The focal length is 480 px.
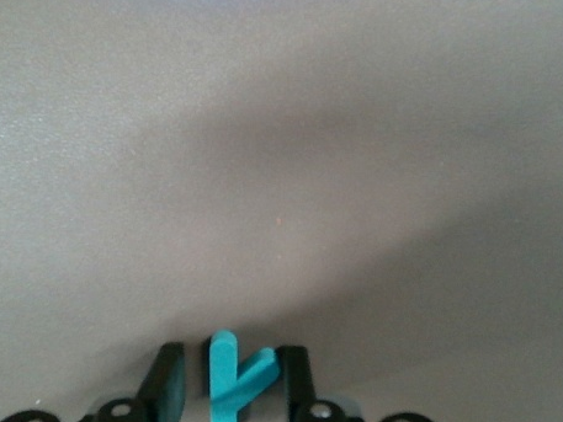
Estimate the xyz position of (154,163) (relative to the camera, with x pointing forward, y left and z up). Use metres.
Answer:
(0.145, 0.039, 0.015)

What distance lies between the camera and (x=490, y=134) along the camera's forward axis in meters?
0.147

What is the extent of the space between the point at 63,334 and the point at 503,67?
16.1 centimetres

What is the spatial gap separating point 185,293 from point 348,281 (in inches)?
2.05

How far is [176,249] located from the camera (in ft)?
0.492

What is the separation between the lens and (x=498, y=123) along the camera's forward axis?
14.6 centimetres

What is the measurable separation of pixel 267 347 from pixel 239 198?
50 mm

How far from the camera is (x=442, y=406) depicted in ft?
0.535

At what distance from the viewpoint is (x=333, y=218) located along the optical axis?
150 mm

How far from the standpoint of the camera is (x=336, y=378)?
0.524 feet

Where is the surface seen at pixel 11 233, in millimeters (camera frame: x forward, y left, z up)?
(147, 85, -7)

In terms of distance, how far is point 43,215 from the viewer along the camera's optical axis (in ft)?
0.481

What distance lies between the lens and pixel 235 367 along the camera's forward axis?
0.151 metres

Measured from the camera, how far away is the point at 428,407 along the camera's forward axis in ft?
0.534

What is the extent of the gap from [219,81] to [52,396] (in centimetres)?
11.8

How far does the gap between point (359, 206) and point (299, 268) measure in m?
0.027

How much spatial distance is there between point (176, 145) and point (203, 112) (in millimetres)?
13

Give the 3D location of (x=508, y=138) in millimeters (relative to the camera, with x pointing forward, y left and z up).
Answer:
(147, -70, 22)
